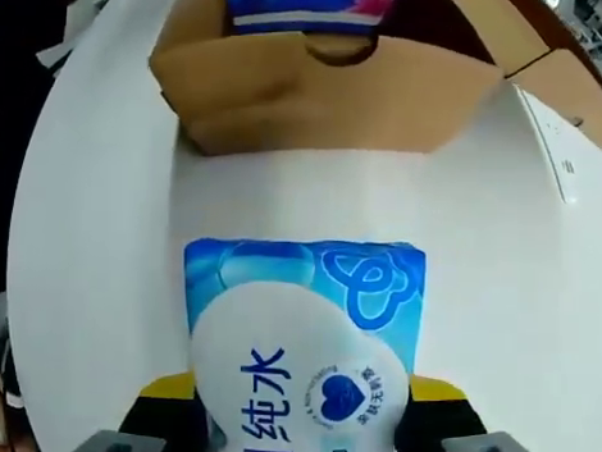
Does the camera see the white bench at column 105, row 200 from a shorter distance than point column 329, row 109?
no
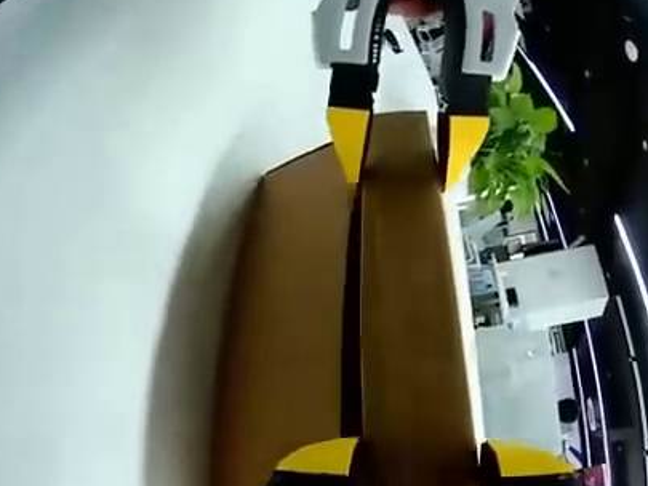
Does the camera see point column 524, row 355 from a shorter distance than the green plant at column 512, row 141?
no
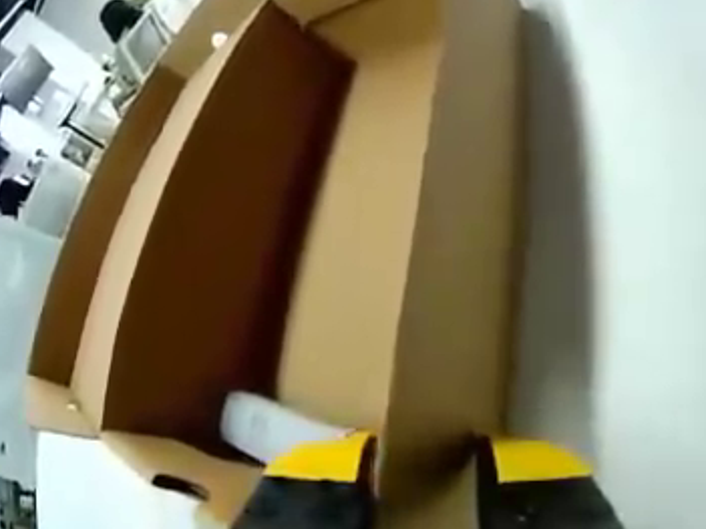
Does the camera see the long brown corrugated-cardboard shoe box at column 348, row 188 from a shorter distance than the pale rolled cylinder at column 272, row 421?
no
